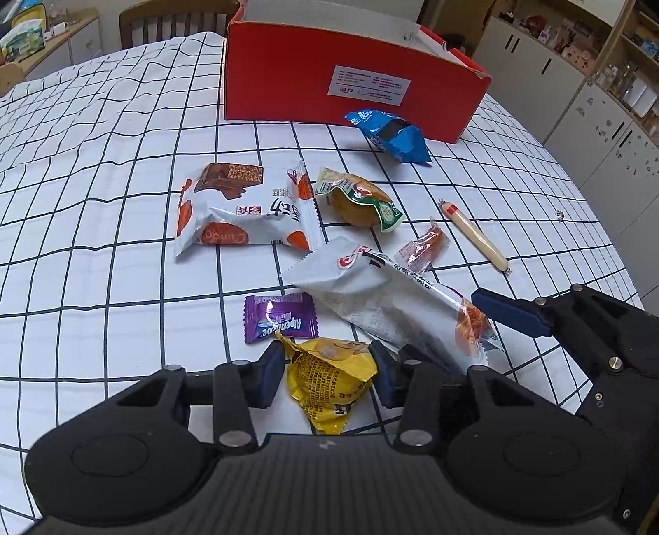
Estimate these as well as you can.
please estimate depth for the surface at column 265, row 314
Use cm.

16.5

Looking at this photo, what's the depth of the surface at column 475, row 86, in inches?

10.0

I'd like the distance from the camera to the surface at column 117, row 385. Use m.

0.131

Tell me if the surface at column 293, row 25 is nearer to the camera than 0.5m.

yes

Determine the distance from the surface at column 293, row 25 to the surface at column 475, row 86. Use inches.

7.8

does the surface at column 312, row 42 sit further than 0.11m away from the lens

yes

